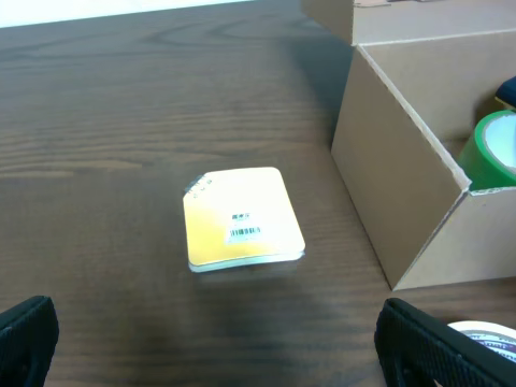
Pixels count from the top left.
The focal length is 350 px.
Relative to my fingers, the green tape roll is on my right.
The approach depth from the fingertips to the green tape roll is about 18 centimeters.
